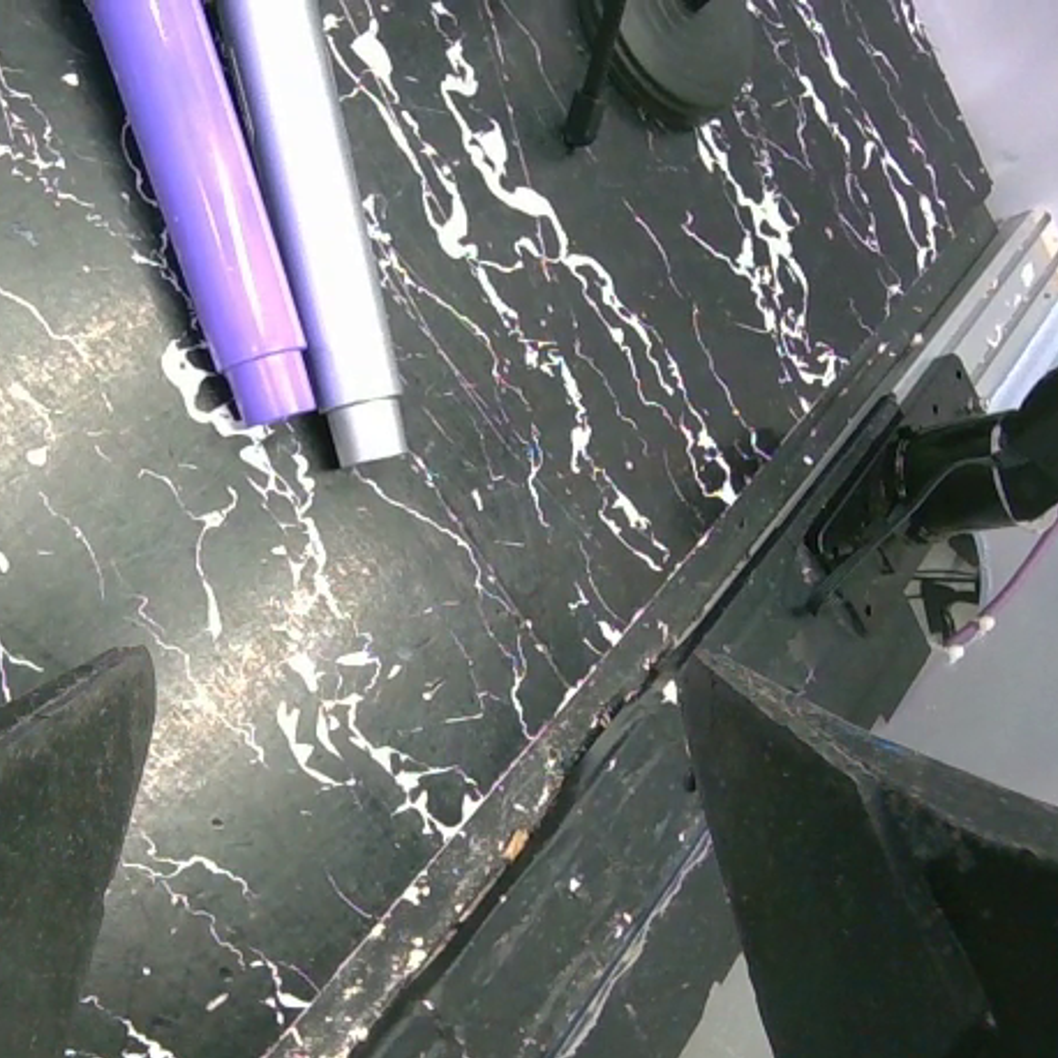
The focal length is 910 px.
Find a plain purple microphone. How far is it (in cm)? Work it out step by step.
Pixel: (155, 40)
Endpoints: (165, 218), (257, 186)
Span in the image = √((257 − 165)² + (218 − 186)²) = 97 px
Actual span ≈ 3.1 cm
Distance from the camera = focal length × actual span ÷ span in the image = 910 × 3.1 ÷ 97 = 29.1 cm
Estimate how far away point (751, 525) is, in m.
0.456
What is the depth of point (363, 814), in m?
0.323
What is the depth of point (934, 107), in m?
0.589
